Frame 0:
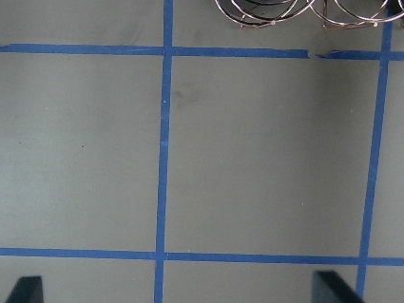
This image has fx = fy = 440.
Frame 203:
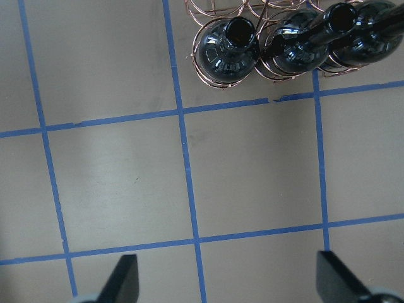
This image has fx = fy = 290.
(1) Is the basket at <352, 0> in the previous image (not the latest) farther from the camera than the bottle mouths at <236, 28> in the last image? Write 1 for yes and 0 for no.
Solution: 1
